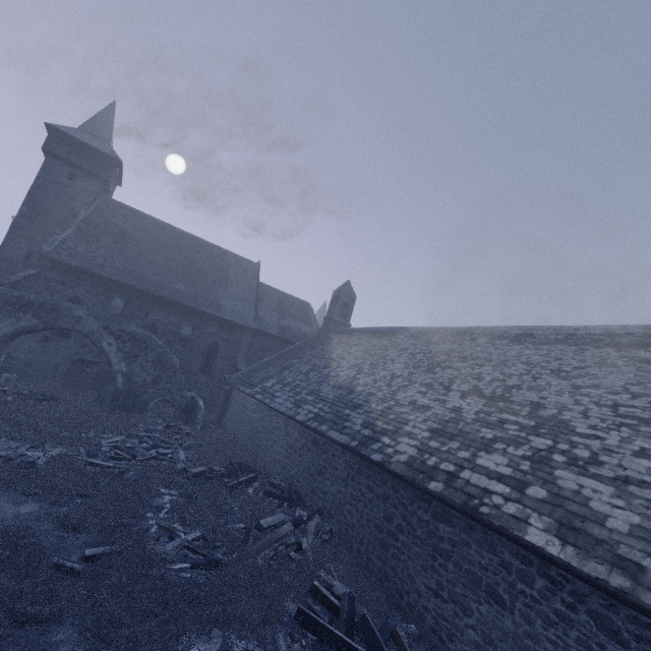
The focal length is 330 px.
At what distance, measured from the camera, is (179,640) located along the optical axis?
4.72m

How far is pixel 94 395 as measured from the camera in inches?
732

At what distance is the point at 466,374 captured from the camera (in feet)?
38.5

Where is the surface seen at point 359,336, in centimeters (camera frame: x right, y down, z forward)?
(224, 70, 2142)

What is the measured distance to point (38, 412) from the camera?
509 inches

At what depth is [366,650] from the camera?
563 centimetres

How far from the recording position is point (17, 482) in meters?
7.66

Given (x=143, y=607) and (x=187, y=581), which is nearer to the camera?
(x=143, y=607)

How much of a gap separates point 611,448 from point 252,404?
599 inches

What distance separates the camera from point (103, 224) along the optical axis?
22.4 meters

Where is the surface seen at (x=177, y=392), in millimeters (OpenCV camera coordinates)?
(-8227, 3704, 18094)

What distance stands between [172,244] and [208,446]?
1663 centimetres

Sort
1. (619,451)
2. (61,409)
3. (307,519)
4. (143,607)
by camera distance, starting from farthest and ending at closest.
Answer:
(61,409) → (307,519) → (619,451) → (143,607)

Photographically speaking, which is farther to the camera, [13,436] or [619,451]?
[13,436]

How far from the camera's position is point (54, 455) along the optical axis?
9547mm

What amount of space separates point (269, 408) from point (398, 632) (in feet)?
37.2

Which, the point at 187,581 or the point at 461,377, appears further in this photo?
the point at 461,377

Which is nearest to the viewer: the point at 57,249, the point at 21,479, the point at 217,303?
the point at 21,479

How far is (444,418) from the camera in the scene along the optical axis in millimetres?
9648

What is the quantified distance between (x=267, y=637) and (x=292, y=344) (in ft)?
73.5

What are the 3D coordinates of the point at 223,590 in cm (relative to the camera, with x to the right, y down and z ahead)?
(-190, 493, 605)

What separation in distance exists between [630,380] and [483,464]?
482 cm

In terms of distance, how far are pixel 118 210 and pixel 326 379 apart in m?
20.5
